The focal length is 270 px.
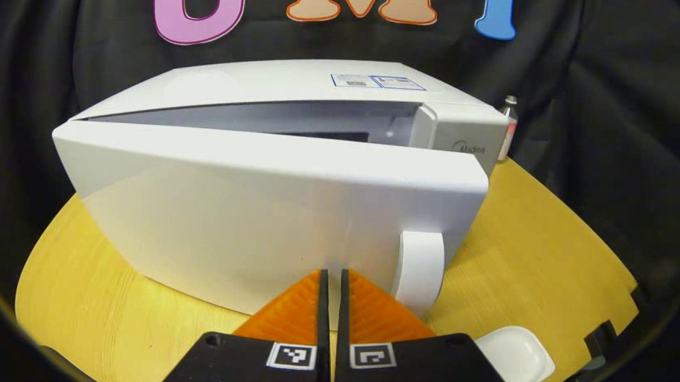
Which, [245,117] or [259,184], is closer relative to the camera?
[259,184]

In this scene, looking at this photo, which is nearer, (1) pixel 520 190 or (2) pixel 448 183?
(2) pixel 448 183

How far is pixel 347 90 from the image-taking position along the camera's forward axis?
192 millimetres

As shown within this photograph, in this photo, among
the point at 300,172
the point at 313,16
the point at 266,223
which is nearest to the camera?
the point at 300,172

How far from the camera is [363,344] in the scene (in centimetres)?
7.7

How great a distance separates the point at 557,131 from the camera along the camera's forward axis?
65.6 centimetres

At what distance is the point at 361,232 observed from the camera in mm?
135

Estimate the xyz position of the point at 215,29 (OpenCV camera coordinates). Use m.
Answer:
(-0.279, -0.395, 0.428)

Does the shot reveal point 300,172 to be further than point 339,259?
No

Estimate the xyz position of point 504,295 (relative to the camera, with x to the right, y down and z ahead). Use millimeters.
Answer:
(228, 174, 288)

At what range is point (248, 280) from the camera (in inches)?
7.44

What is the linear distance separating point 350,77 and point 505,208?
41.3 centimetres

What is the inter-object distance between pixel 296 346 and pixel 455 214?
9.9 cm

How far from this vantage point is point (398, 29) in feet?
1.520

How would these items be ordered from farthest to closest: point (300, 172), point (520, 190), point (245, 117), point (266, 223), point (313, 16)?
point (520, 190), point (313, 16), point (245, 117), point (266, 223), point (300, 172)

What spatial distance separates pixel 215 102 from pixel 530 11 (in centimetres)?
82.9

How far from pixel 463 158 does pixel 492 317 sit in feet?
0.939

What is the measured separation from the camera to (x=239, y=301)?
0.228 metres

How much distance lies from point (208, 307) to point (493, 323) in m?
0.353

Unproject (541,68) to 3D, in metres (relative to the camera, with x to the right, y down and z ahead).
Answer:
(0.616, -0.390, 0.530)

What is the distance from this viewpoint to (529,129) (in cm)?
69.0

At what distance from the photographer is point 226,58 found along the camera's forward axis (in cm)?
47.8

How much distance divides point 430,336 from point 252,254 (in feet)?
0.392
